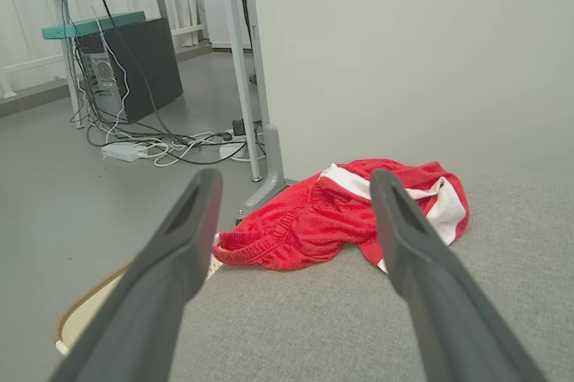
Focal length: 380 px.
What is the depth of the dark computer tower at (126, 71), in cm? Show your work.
Physical size ≈ 45.3 cm
Edge pixels: (86, 80), (176, 61)
Size in pixels = sqrt((176 - 86)^2 + (80 - 61)^2) = 92 px
Distance = focal length * physical size / size in pixels = 380 * 45.3 / 92 = 187.1 cm
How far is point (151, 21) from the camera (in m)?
1.945
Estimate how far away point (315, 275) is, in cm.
34.2
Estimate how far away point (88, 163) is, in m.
1.506
